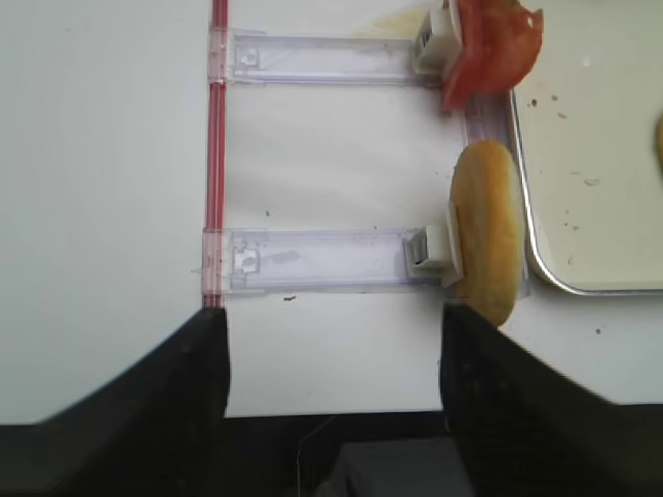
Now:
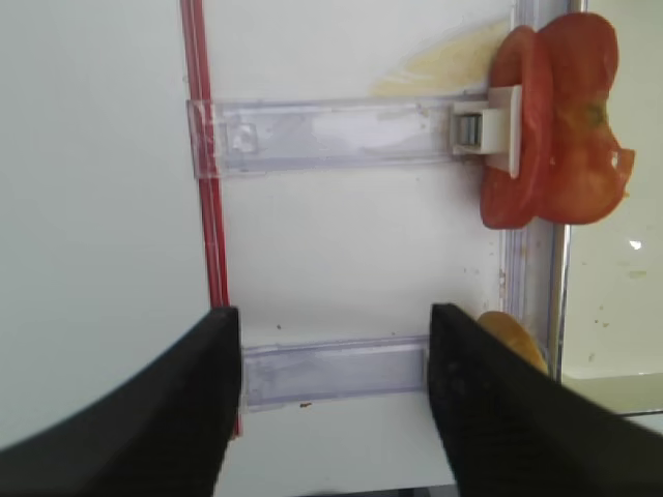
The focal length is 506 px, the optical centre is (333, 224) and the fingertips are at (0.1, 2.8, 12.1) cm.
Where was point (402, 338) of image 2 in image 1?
[385, 231]
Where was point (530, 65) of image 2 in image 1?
out of view
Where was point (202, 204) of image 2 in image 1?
[210, 104]
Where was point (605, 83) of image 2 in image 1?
out of view
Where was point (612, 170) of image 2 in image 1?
[530, 28]
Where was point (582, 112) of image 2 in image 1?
[501, 2]
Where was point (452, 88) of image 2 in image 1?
[410, 36]
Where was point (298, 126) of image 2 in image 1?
[293, 54]
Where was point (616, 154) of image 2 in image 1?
[530, 17]
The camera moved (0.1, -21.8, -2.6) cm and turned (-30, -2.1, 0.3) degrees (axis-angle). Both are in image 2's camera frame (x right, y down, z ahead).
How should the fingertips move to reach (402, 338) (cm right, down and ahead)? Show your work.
Same point in image 1: (385, 231)
Lens distortion: small
Corrected for the turn = (385, 231) rotated by (30, 2.1, -0.3) degrees = (413, -60)
Shift in y = -60 - 338 = -398 px
Pixels from centre = -60 - 224 = -284 px
Depth = (focal length * move down - pixels from centre * move ahead) / shift = (506 * (-21.8) - (-284) * (-2.6)) / (-398) = (-11030.8 - 738.4) / (-398) = -11769.2 / (-398) = 29.6 cm
Right of the camera = (x - centre x) * depth / focal length = (402 - 333) * 29.6 / 506 = 4.0 cm
Down from the camera = (y - centre y) * depth / focal length = (338 - 224) * 29.6 / 506 = 6.7 cm
From the fingertips = (right, down, depth) - fingertips = (4.0, 6.7, 29.6) - (0.1, 2.8, 12.1) = (3.9, 3.9, 17.5) cm
Between the fingers? no
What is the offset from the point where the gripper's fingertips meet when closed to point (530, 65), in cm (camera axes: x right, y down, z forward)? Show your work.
Same point in image 1: out of view, so can't triangulate
Estimated depth ≈ 21.9 cm
Right of the camera = (x - centre x) * depth / focal length = (530 - 333) * 21.9 / 506 = 8.5 cm
Down from the camera = (y - centre y) * depth / focal length = (65 - 224) * 21.9 / 506 = -6.9 cm
From the fingertips = (right, down, depth) - fingertips = (8.5, -6.9, 21.9) - (0.1, 2.8, 12.1) = (8.4, -9.7, 9.8) cm
Between the fingers? no
